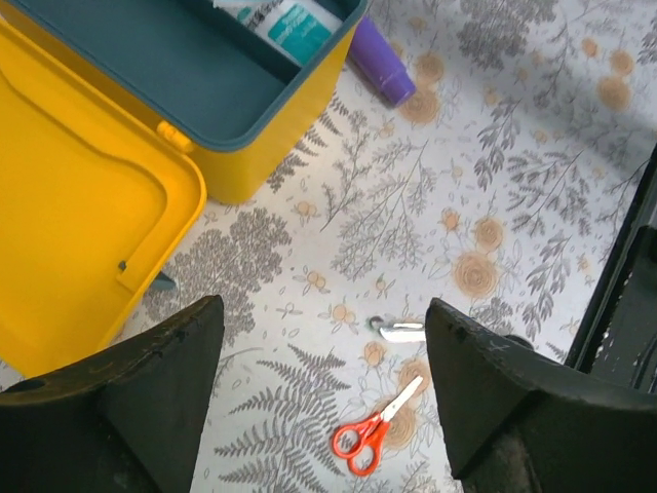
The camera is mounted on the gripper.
Need to know the nearer one: point (162, 52) or point (378, 393). Tell me briefly. point (162, 52)
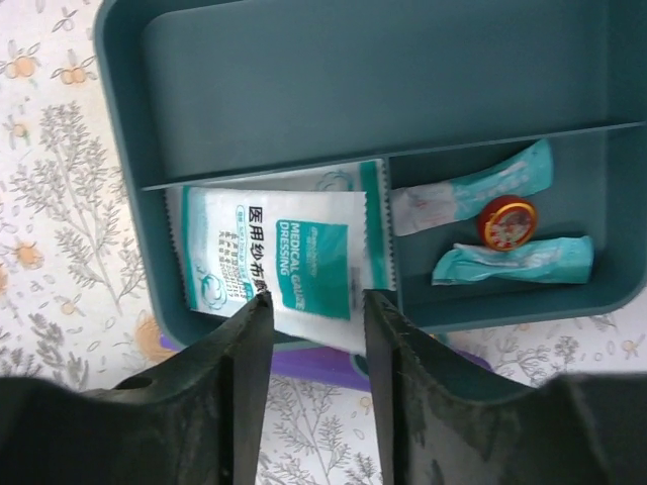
Need to know the nearer one: point (421, 250) or point (29, 97). Tell me briefly. point (421, 250)
